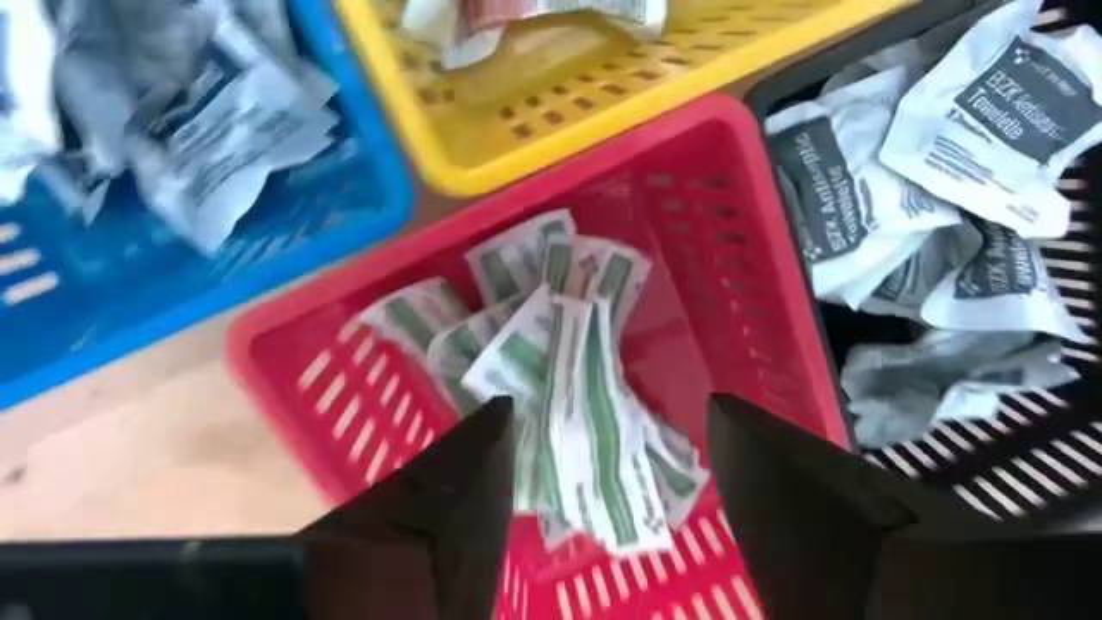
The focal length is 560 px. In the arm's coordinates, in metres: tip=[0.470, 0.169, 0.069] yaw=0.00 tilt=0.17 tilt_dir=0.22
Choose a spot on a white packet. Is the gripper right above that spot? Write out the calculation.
White packet: pixel (996, 295)
Spot straight below the gripper: (573, 350)
Offset right in the image ~ 0.113 m
Offset up in the image ~ 0.012 m
Image right, in the arm's axes = (cos(yaw), sin(yaw)) = (cos(0.00), sin(0.00)) = (1.000, 0.000)
Image up, in the arm's axes = (-sin(yaw), cos(yaw)) = (0.000, 1.000)
Move = offset right * image right + offset up * image up = 0.113 * (1.000, 0.000) + 0.012 * (0.000, 1.000) = (0.113, 0.012) m
Target = tip + move = (0.470, 0.169) + (0.113, 0.012) = (0.583, 0.181) m
Distance to move = sqrt(0.113**2 + 0.012**2) = 0.114 m
Lined up (within 0.02 m)? 0.114 >= 0.02, so no
